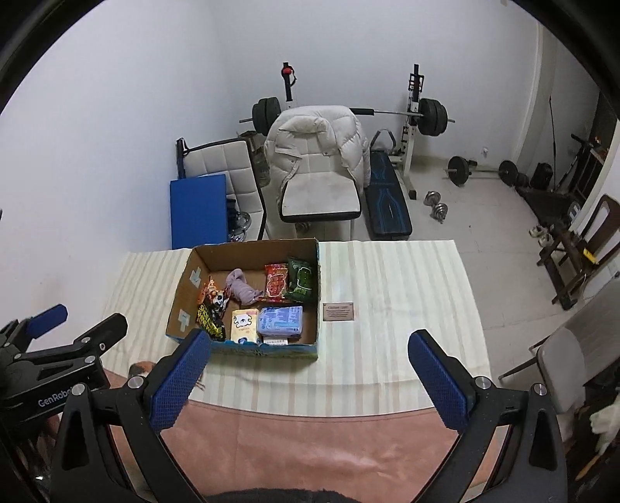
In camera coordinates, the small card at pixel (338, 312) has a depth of 55 centimeters.
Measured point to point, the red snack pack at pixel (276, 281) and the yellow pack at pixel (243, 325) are 14 centimeters apart.
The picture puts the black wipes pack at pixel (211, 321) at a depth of 51 centimeters.
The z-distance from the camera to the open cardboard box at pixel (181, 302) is 51 centimeters.
